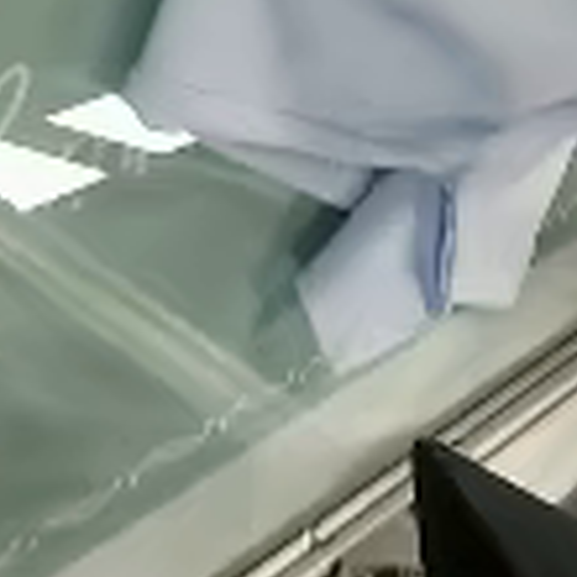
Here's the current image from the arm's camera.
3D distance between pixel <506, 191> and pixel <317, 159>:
2.7 inches
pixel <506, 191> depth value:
15.1 inches
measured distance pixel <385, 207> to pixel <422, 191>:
0.4 inches
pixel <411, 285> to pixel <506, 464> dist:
7.1 inches
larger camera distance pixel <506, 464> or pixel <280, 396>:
Pixel <506, 464>
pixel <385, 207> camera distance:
14.4 inches
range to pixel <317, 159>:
13.6 inches
